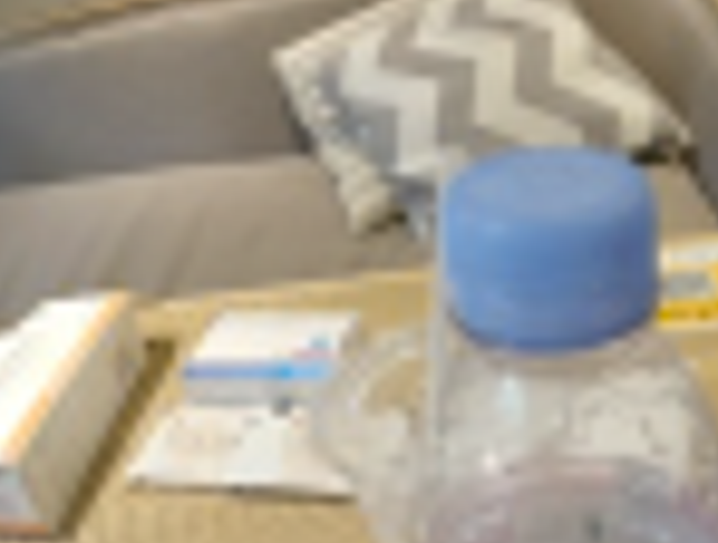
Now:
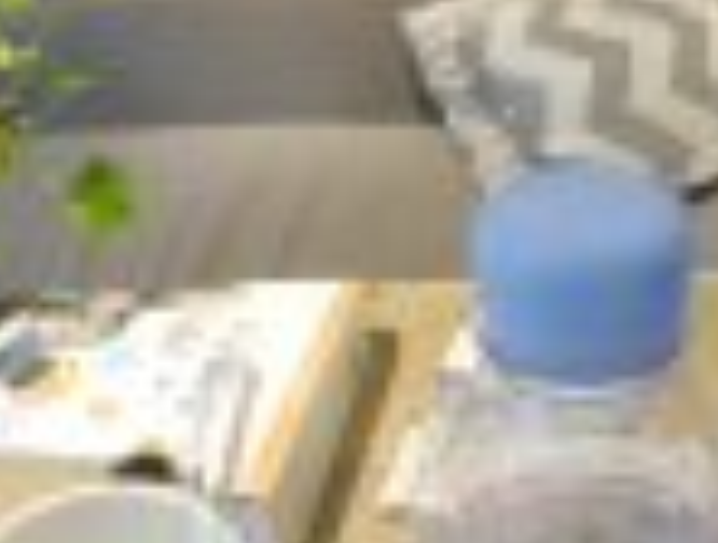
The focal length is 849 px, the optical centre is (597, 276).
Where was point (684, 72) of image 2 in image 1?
[528, 82]
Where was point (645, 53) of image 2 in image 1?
[489, 67]
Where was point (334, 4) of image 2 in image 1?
[210, 50]
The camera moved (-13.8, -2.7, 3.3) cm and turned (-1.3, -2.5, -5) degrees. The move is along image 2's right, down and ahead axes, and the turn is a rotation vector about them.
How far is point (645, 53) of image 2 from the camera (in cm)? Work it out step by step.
Match in image 1: (489, 67)
Lens distortion: small
Without the rotation = (489, 67) rotated by (1.3, 2.5, 5) degrees = (545, 40)
Parallax in x = 545 - 645 = -100 px
Pixels from centre = 545 - 597 = -52 px
Depth = (focal length * move right - pixels from centre * move ahead) / parallax = (849 * (-13.8) - (-52) * 3.3) / (-100) = (-11716.2 - (-171.6)) / (-100) = -11544.6 / (-100) = 115.4 cm
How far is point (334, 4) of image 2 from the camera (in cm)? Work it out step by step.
Match in image 1: (210, 50)
Lens distortion: too large to triangulate
Estimated depth: about 130.6 cm
